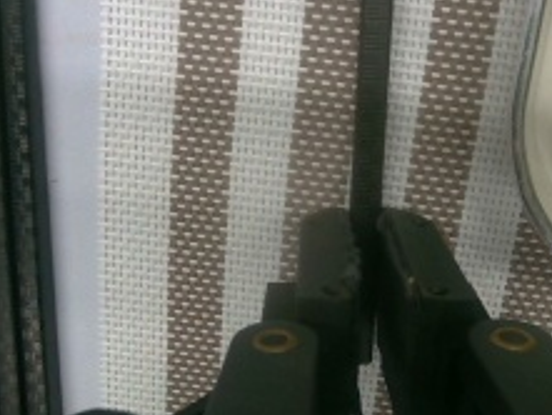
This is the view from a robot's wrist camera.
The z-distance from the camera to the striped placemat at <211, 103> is 0.103 meters.
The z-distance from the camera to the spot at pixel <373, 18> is 0.096 meters.
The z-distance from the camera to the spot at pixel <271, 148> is 0.104 meters.
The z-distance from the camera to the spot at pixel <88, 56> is 0.104 meters.
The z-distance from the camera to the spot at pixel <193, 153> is 0.106 meters.
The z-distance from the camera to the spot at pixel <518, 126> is 0.080 meters.
